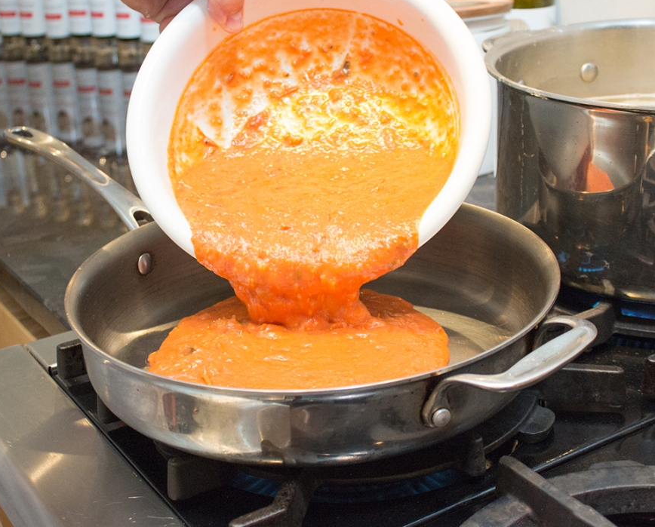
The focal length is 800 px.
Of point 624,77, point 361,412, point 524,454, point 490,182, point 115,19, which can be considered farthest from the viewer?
point 115,19

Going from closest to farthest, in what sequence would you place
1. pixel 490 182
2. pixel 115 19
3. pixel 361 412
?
pixel 361 412 < pixel 490 182 < pixel 115 19

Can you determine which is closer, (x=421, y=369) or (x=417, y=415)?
(x=417, y=415)

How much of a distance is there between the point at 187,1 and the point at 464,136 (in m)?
0.38

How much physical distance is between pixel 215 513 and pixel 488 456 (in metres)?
0.20

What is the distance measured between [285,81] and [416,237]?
0.77ft

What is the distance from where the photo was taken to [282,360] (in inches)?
26.2

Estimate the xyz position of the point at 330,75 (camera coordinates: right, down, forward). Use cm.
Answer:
(0, -19, 79)

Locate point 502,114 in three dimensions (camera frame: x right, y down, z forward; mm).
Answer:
(172, -147, 790)

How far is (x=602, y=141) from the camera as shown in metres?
0.69

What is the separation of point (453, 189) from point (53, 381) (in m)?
0.39

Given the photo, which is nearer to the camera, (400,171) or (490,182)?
(400,171)

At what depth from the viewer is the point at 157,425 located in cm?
52

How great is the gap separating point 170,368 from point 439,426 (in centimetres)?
25

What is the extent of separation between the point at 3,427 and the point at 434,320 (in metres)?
0.41

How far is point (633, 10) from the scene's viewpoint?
1.12 meters

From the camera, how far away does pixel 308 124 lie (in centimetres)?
79

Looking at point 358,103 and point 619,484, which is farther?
point 358,103

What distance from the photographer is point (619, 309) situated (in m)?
0.77

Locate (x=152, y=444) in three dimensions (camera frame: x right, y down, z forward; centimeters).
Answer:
(-13, 14, 62)

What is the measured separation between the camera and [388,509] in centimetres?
54

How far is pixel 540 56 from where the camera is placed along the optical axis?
0.87 metres

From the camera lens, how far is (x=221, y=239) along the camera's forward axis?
68 cm
